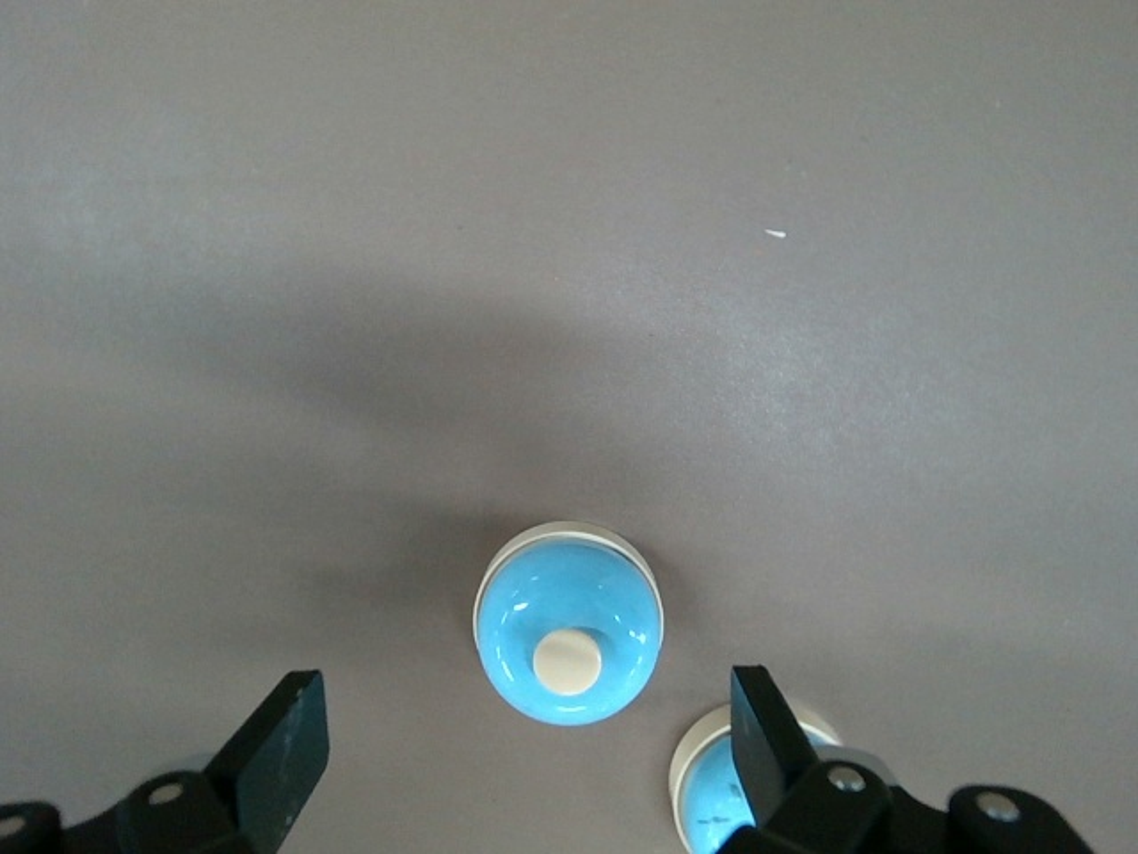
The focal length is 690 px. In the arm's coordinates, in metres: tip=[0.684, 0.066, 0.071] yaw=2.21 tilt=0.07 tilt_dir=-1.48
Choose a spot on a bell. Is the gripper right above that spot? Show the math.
Bell: pixel (569, 620)
Spot straight below the gripper: (541, 628)
Error right in the picture: about 0.008 m
Error up in the picture: about 0.003 m
Picture right, in the arm's axes = (cos(yaw), sin(yaw)) = (cos(2.21), sin(2.21)) = (-0.597, 0.803)
Picture up, in the arm's axes = (-sin(yaw), cos(yaw)) = (-0.803, -0.597)
Move = error right * picture right + error up * picture up = 0.008 * (-0.597, 0.803) + 0.003 * (-0.803, -0.597) = (-0.007, 0.005) m
Target = tip + move = (0.684, 0.066) + (-0.007, 0.005) = (0.677, 0.071) m
Length of the move = sqrt((-0.007)^2 + 0.005^2) = 0.009 m
Lined up (within 0.02 m)? 0.009 < 0.02, so yes
